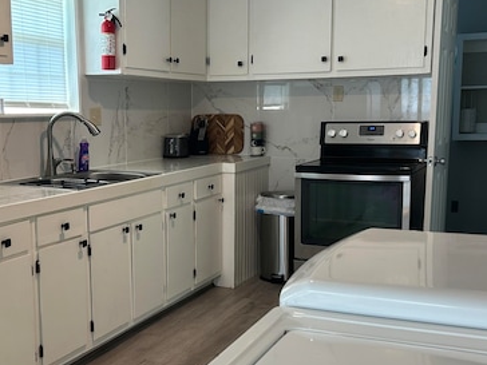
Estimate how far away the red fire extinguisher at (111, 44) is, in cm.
358.3
